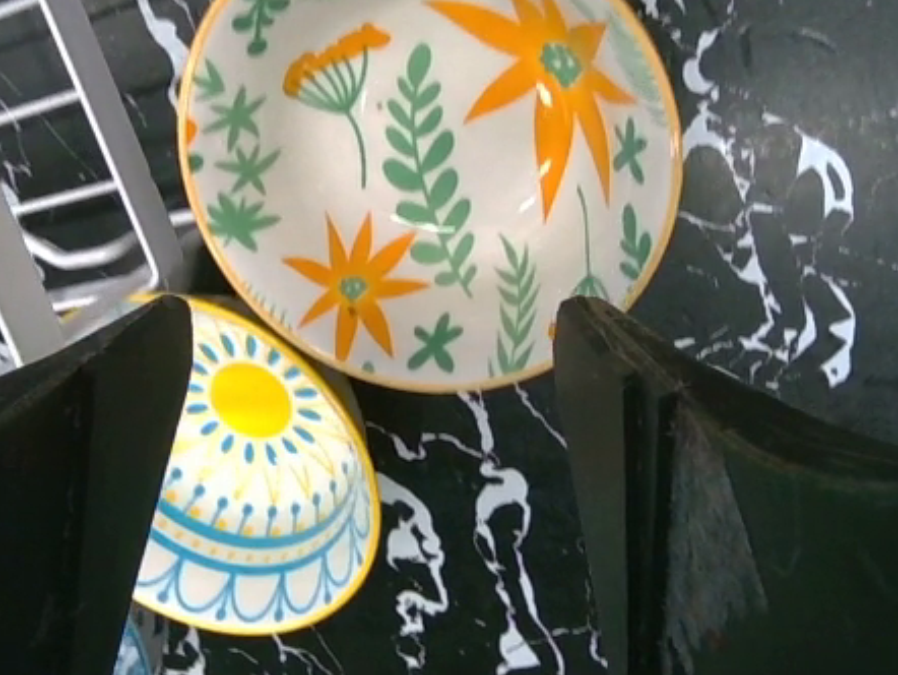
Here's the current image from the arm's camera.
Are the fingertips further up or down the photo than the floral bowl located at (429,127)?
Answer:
Down.
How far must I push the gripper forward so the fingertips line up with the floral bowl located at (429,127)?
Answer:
8.7 cm.
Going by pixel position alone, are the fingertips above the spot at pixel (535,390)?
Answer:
Yes.
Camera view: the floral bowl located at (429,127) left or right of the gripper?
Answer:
Right.
